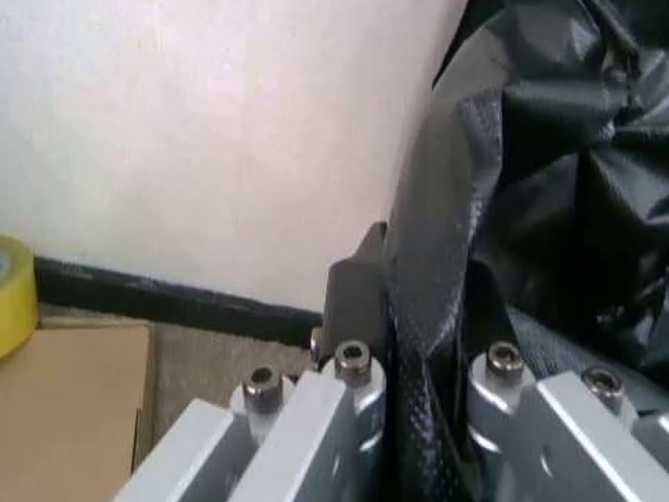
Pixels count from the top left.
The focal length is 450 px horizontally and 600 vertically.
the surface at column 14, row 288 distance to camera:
40 centimeters.
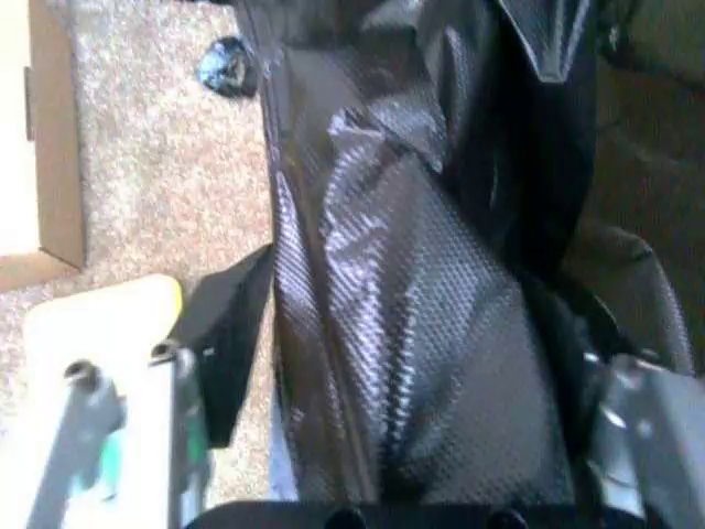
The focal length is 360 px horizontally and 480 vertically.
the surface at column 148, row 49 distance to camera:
36 centimeters.
